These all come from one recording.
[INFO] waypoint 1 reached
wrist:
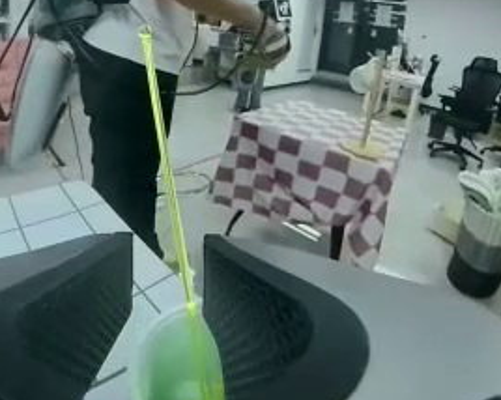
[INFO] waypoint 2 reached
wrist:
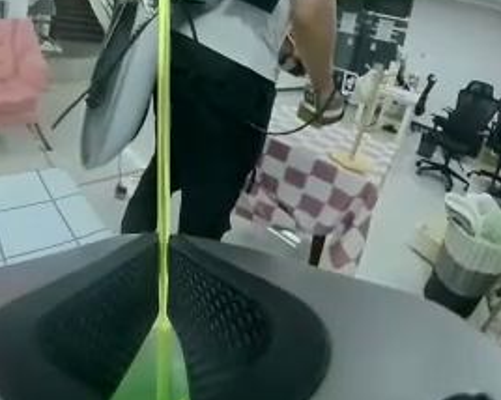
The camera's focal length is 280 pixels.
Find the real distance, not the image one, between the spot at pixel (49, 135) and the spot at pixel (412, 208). roughly 10.1 feet
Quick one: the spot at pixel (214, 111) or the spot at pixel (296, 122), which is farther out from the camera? the spot at pixel (296, 122)
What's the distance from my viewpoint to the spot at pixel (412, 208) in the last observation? roughly 8.3 feet
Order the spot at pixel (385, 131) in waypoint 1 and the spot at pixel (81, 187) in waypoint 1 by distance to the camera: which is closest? the spot at pixel (81, 187) in waypoint 1
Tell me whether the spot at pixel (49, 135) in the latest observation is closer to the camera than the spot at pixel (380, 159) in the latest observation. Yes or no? no
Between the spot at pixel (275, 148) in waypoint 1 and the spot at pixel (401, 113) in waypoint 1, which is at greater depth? the spot at pixel (401, 113) in waypoint 1
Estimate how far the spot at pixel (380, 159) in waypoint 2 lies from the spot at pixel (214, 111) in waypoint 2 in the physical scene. roughly 2.7 feet
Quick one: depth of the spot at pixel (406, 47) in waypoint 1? roughly 12.3 feet
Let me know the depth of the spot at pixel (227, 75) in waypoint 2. roughly 1.8 feet
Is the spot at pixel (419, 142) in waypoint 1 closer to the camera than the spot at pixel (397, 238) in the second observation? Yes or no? no
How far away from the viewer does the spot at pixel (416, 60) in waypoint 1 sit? roughly 14.0 feet
